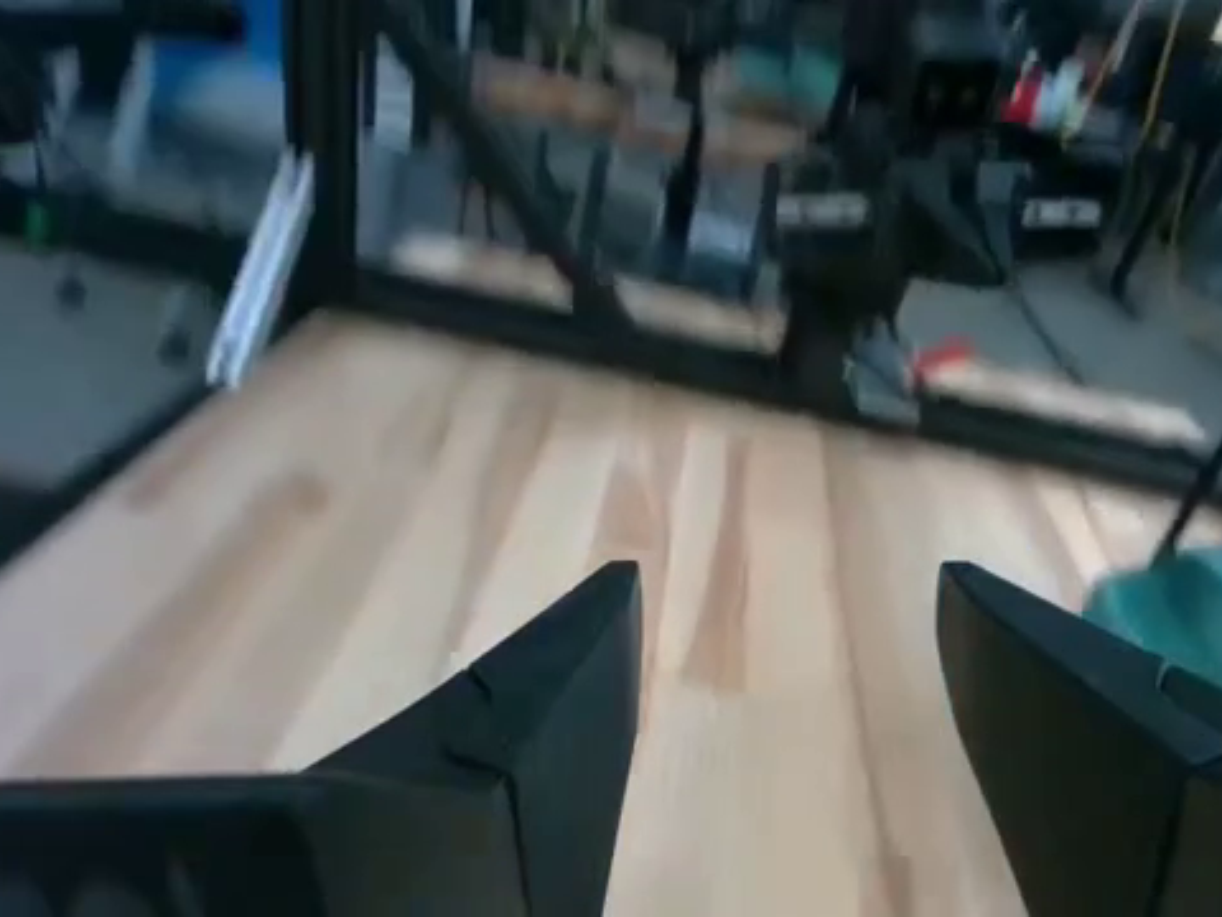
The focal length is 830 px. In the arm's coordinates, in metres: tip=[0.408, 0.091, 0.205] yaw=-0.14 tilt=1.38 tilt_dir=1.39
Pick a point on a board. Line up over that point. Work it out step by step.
Board: pixel (375, 505)
Going straight down, the gripper lands: below the picture
Gap right in the picture ~ -0.153 m
Gap up in the picture ~ 0.267 m
Picture right, in the arm's axes = (cos(yaw), sin(yaw)) = (cos(-0.14), sin(-0.14)) = (0.990, -0.140)
Picture up, in the arm's axes = (-sin(yaw), cos(yaw)) = (0.140, 0.990)
Move = gap right * picture right + gap up * picture up = -0.153 * (0.990, -0.140) + 0.267 * (0.140, 0.990) = (-0.114, 0.286) m
Target = tip + move = (0.408, 0.091) + (-0.114, 0.286) = (0.294, 0.377) m
Distance to move = sqrt((-0.114)**2 + 0.286**2) = 0.308 m
Lined up before moving (within 0.02 m)? 0.308 >= 0.02, so no
